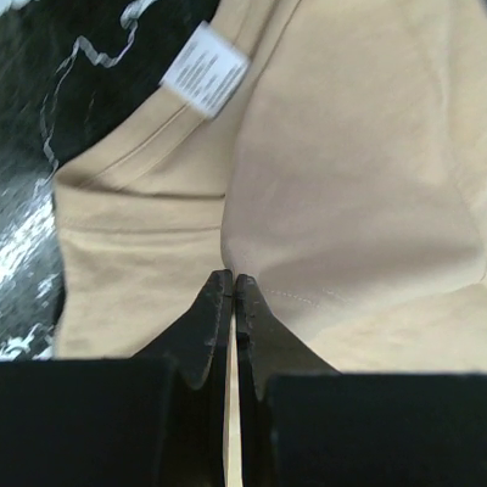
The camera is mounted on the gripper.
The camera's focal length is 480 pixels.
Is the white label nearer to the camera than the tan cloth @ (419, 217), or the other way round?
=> The white label is closer to the camera.
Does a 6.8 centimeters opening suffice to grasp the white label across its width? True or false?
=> True
